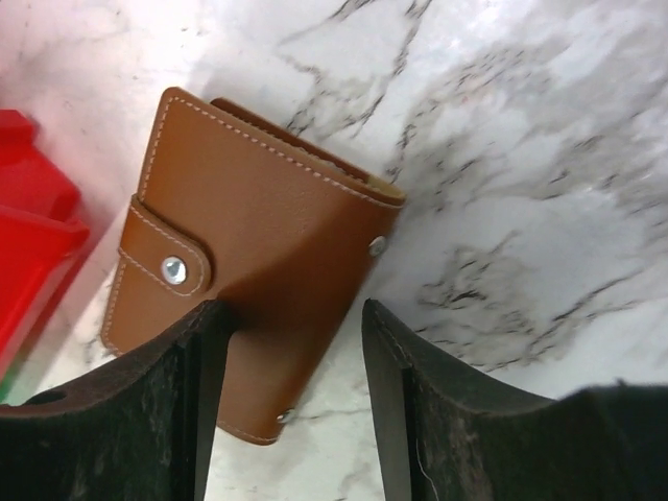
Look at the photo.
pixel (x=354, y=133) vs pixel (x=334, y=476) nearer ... Pixel (x=354, y=133).
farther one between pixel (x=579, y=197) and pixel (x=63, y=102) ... Pixel (x=63, y=102).
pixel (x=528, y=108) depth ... 125 millimeters.
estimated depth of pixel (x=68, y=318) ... 194 millimeters.
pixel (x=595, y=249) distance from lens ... 130 millimeters.
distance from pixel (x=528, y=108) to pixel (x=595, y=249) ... 44 millimeters.
